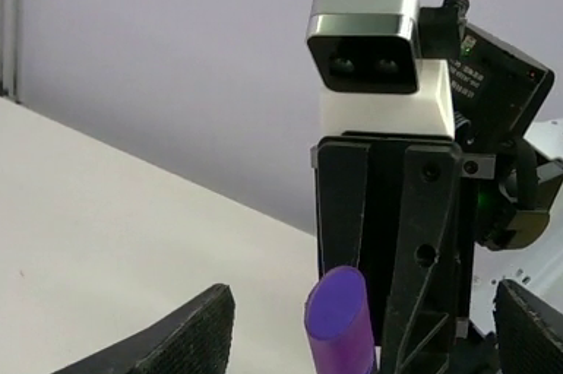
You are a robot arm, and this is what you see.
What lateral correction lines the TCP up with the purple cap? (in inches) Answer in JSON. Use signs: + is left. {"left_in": 0.2}
